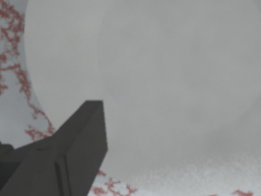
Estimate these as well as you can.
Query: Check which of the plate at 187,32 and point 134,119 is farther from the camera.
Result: point 134,119
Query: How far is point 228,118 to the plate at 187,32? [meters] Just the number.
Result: 0.073
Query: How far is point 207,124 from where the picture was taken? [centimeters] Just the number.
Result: 21.8
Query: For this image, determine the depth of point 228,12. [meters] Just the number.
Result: 0.180
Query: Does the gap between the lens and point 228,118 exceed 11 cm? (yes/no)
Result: yes
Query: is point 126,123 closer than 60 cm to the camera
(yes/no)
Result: yes
